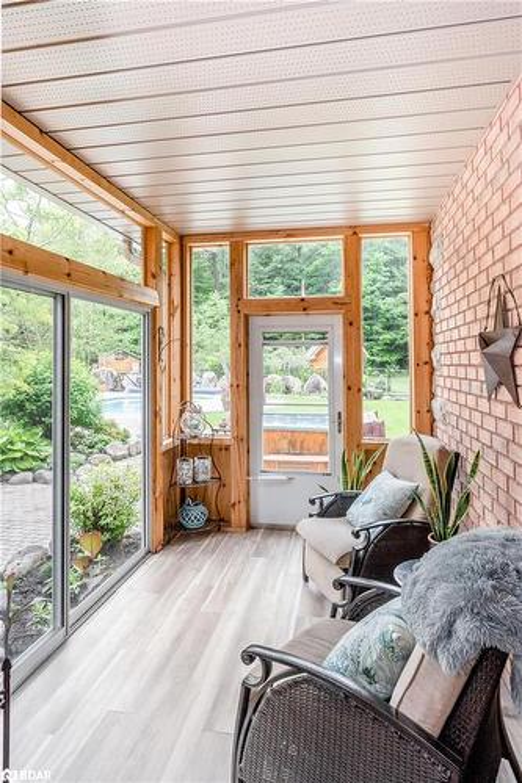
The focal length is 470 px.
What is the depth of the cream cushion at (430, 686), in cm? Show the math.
Edge pixels: (470, 664), (433, 737)
Physical span ≈ 20.2 cm
Span in the image = sqrt((470 - 433)^2 + (737 - 664)^2) = 82 px
Depth = focal length * physical span / span in the image = 470 * 20.2 / 82 = 115.8 cm
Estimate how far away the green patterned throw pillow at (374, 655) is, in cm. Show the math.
Edge pixels: (399, 597), (353, 681)
Physical span ≈ 27.0 cm
Span in the image = sqrt((399 - 353)^2 + (681 - 597)^2) = 96 px
Depth = focal length * physical span / span in the image = 470 * 27.0 / 96 = 132.2 cm
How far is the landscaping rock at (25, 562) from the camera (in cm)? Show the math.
Edge pixels: (2, 577), (47, 548)
Physical span ≈ 26.4 cm
Span in the image = sqrt((47 - 2)^2 + (577 - 548)^2) = 54 px
Depth = focal length * physical span / span in the image = 470 * 26.4 / 54 = 229.8 cm
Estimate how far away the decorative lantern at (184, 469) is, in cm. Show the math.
Edge pixels: (184, 456), (184, 486)
Physical span ≈ 26.0 cm
Span in the image = 486 - 456 = 30 px
Depth = focal length * physical span / span in the image = 470 * 26.0 / 30 = 407.3 cm
